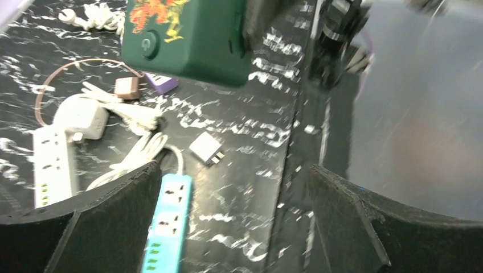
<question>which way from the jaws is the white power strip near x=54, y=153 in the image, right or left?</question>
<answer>left</answer>
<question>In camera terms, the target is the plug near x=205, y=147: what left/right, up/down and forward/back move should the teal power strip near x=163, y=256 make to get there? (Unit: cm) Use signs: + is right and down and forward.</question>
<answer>+5.2, -15.9, +8.1</answer>
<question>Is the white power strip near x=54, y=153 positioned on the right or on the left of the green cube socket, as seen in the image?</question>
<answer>left</answer>
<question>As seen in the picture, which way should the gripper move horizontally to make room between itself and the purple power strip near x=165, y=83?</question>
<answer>right</answer>
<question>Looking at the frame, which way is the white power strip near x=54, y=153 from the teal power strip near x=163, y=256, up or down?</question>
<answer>up</answer>
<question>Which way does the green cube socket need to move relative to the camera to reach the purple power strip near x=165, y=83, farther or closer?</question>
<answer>farther</answer>
